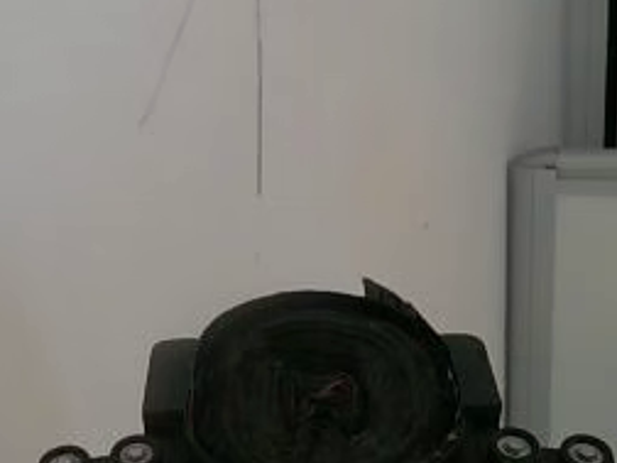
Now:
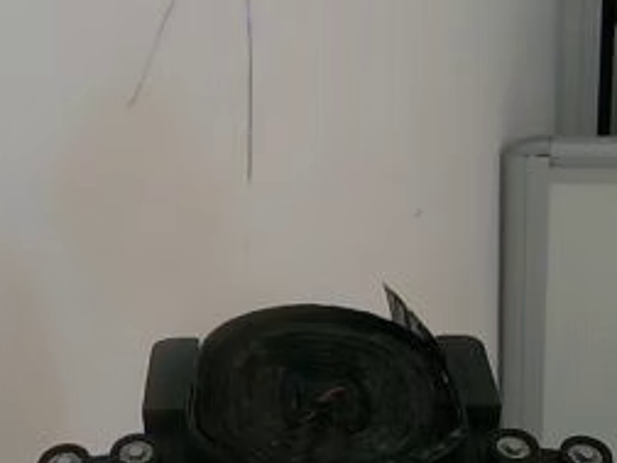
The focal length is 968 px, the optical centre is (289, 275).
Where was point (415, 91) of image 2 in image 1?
[421, 103]
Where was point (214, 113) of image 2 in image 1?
[224, 126]
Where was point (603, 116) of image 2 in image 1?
[609, 128]
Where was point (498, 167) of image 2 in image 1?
[504, 179]
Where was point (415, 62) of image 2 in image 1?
[421, 74]
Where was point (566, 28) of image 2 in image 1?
[573, 40]
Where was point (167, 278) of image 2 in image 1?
[178, 287]
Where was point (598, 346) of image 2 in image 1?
[604, 356]
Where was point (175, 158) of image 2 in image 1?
[186, 169]
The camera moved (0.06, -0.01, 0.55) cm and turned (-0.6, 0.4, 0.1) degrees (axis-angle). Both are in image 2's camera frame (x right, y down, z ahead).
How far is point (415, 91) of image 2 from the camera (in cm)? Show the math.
Same point in image 1: (421, 103)
Lens distortion: small
Without the rotation = (421, 103) rotated by (0.6, -0.4, -0.1) degrees = (414, 92)
Parallax in x = 414 - 415 = -1 px, too small to triangulate
Depth by eye ≈ 53.3 cm
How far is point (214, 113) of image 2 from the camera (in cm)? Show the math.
Same point in image 1: (224, 126)
Lens distortion: small
Without the rotation = (224, 126) rotated by (0.6, -0.4, -0.1) degrees = (217, 116)
Parallax in x = 217 - 214 = 3 px, too small to triangulate
Depth by eye ≈ 32.2 cm
